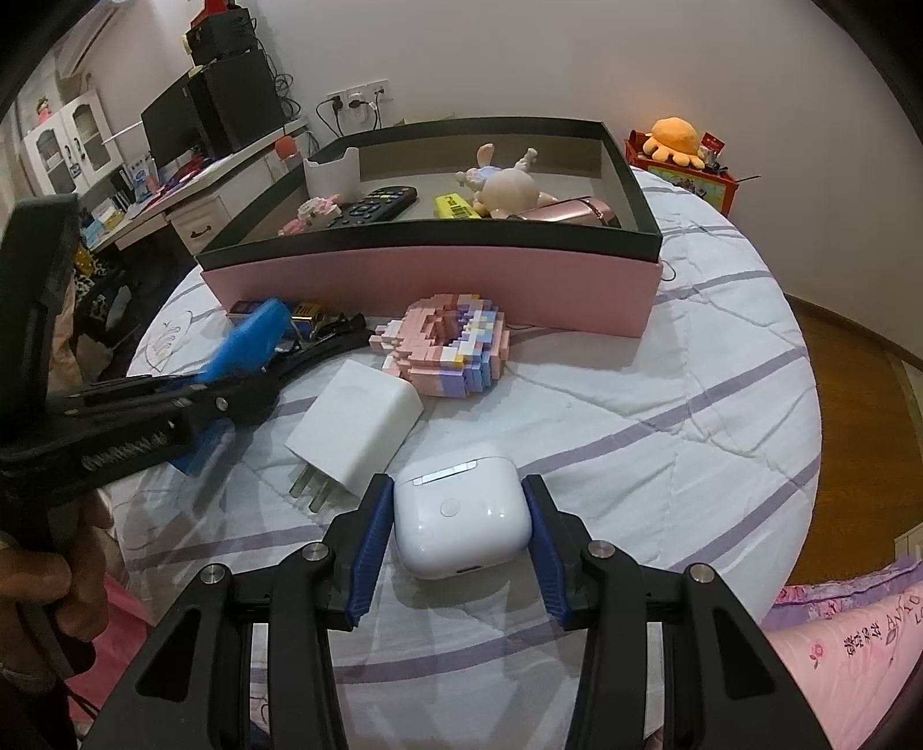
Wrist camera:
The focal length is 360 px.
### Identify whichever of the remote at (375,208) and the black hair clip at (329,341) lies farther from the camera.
The remote

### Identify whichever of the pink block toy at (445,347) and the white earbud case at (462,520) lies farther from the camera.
The pink block toy

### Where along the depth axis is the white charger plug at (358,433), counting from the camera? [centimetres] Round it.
About 14 cm

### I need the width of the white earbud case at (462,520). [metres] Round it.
About 0.04 m

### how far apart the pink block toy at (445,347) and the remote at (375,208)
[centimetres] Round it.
About 17 cm

